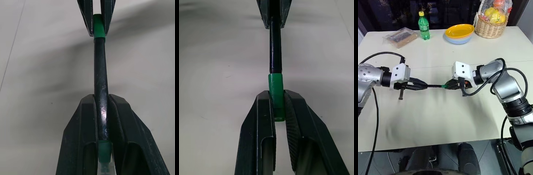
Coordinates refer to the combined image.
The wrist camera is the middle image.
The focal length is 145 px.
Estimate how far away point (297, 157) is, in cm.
6.4
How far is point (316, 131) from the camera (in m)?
0.062
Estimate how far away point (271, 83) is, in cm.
9.7
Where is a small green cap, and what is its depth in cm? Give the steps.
Pixel: (275, 93)
Endpoints: (275, 73), (278, 121)
Apparent span = √((278 − 275)² + (121 − 73)²) = 48 px
Actual span ≈ 3.2 cm
Depth = focal length × actual span / apparent span = 145 × 3.2 / 48 = 9.7 cm
